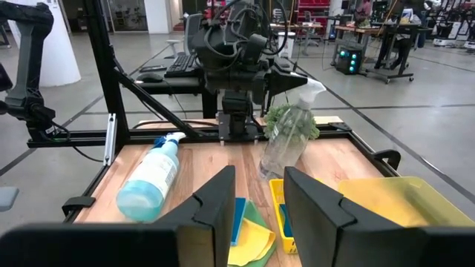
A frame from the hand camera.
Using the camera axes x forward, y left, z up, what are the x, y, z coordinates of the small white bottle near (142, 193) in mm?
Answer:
460, 180, -111
